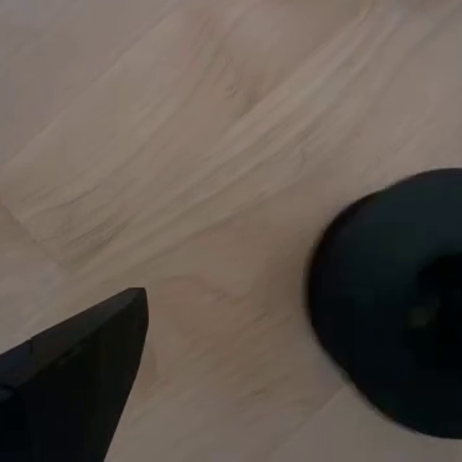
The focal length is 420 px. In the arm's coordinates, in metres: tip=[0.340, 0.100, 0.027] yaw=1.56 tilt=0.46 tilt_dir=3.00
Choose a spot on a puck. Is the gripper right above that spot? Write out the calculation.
Puck: at (444, 302)
Where the gripper would land: (278, 301)
Gap right in the image ≈ 0.038 m
Gap up in the image ≈ 0.001 m
Image right, in the arm's axes = (cos(yaw), sin(yaw)) = (cos(1.56), sin(1.56)) = (0.011, 1.000)
Image up, in the arm's axes = (-sin(yaw), cos(yaw)) = (-1.000, 0.011)
Move = gap right × image right + gap up × image up = 0.038 × (0.011, 1.000) + 0.001 × (-1.000, 0.011) = (-0.001, 0.038) m
Target = tip + move = (0.340, 0.100) + (-0.001, 0.038) = (0.339, 0.138) m
Length of the move = √((-0.001)² + 0.038²) = 0.038 m
Lined up (within 0.02 m)? 0.038 ≥ 0.02, so no
